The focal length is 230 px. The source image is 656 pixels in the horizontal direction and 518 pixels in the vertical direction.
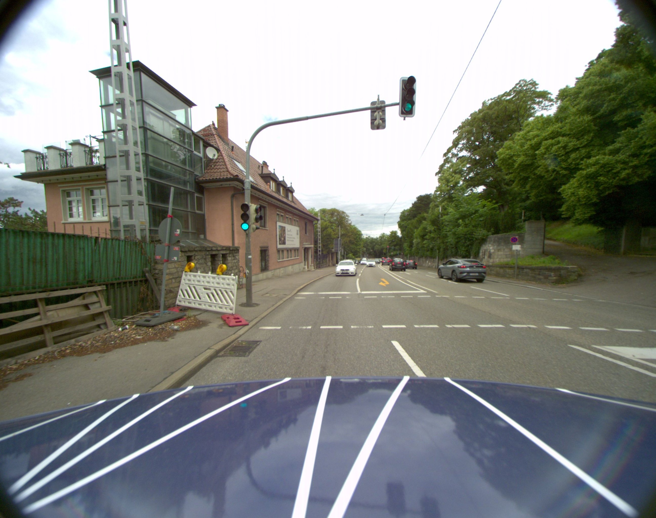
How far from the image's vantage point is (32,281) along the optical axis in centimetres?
357

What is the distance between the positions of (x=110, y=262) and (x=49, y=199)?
11771 mm

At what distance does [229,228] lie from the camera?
12261 millimetres

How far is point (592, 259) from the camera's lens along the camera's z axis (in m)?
14.8

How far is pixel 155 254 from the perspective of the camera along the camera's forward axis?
19.9 ft

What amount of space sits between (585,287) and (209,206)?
64.7ft

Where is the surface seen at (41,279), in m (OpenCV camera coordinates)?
(-4.61, 0.29, 3.69)

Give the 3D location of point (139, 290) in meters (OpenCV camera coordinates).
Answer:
(-4.50, 0.69, 5.45)

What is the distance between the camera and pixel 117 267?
4971mm

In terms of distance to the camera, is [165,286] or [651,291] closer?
[165,286]

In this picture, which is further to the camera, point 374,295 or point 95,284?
point 374,295

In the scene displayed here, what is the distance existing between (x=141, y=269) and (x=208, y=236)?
7.46 metres

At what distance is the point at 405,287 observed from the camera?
13036 mm

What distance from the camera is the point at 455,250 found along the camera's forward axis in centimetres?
2610

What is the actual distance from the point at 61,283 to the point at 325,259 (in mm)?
34163

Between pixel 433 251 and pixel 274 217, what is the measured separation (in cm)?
2750

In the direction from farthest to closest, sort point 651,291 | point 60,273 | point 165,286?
point 651,291
point 165,286
point 60,273

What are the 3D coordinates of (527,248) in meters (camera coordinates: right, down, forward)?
(14.91, -1.01, 17.37)

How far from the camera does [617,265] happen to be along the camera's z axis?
13.2m

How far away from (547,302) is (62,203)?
22.0 m

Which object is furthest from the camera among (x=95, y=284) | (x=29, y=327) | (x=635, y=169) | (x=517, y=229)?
(x=517, y=229)

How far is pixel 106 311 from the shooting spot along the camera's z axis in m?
4.72

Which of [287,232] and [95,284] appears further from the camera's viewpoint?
[287,232]
